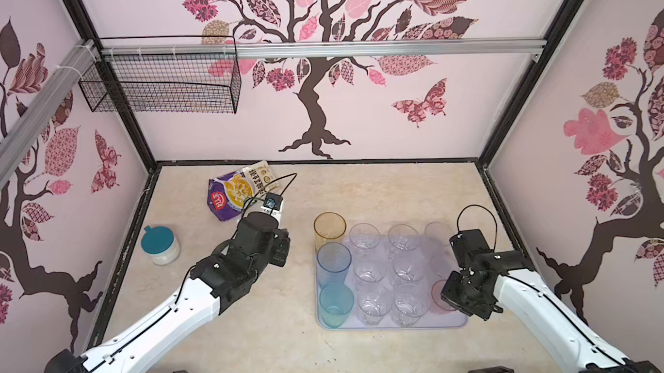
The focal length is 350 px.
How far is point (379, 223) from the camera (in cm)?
107.8
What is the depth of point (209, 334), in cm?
87.0
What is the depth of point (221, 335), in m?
0.867
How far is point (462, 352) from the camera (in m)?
0.842
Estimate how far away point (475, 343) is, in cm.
84.6
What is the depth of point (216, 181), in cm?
116.9
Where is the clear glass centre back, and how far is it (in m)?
(411, 306), 0.893 m
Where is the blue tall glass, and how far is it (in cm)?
(332, 267), 81.8 cm
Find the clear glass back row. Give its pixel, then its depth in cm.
(409, 268), 90.2 cm
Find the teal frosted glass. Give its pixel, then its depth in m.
(335, 300), 0.888 m
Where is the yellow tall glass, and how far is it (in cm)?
(331, 227), 90.5 cm
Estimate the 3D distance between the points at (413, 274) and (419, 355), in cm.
20.0
